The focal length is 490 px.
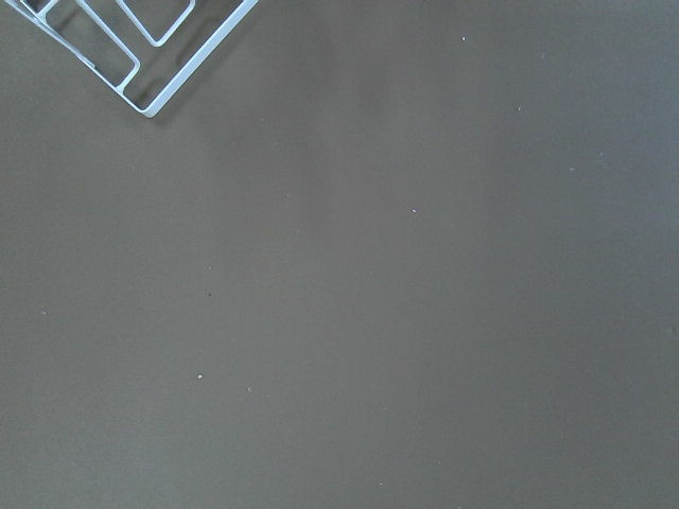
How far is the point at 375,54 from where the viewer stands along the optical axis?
0.364m

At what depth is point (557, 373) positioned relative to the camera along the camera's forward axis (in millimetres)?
372

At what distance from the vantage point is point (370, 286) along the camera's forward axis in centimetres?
36.9

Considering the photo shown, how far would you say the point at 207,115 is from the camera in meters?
0.364

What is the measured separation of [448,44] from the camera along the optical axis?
1.197 feet

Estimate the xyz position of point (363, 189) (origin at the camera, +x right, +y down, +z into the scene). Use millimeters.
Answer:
(17, -51, 367)

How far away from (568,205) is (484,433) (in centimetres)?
18.3

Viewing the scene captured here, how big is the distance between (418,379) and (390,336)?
38 millimetres

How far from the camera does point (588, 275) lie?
370 millimetres

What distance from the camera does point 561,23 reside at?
365 mm

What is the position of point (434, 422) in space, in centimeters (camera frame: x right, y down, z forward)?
(7.1, 12.5, 37.2)

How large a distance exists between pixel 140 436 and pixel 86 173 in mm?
200

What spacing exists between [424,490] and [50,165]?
14.59 inches

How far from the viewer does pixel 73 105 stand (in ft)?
1.192

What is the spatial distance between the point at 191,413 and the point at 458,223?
0.246 meters

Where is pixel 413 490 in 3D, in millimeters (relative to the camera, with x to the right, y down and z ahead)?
(55, 177, 374)

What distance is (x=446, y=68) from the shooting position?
0.365 m

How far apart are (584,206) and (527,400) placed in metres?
0.152
